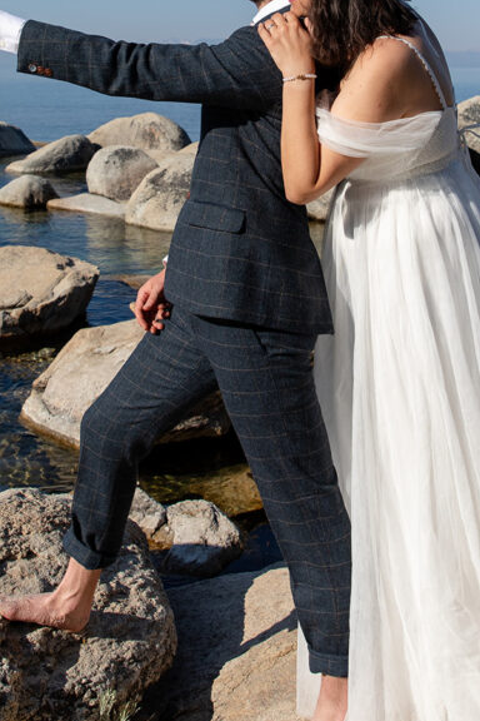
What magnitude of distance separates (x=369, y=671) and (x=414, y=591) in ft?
0.85

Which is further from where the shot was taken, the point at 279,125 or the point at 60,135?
the point at 60,135

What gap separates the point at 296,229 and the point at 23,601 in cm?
154

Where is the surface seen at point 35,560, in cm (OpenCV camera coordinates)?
(-73, 71, 365)

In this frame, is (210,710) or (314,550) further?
(210,710)

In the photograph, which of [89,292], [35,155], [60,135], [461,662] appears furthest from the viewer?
[60,135]

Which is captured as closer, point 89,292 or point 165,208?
point 89,292

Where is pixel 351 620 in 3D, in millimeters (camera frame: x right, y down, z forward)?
(324, 739, 2870)

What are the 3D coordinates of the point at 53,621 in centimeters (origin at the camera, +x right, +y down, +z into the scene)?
(-61, 85, 335)

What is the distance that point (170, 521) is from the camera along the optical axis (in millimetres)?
6476

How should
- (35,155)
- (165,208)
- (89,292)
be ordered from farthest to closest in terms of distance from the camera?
(35,155), (165,208), (89,292)

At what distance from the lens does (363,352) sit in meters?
2.85

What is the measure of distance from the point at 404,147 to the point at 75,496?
60.5 inches

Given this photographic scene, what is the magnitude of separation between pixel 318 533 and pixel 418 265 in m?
0.85

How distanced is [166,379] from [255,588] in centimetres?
172

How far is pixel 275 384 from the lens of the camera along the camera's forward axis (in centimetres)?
284

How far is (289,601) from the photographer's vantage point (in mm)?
4248

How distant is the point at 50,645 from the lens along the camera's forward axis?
3348mm

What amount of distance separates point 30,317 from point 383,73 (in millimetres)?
8195

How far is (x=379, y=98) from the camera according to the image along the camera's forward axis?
259 centimetres

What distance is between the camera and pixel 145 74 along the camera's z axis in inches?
105

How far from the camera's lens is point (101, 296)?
1262 cm

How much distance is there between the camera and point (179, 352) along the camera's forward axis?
3.00m
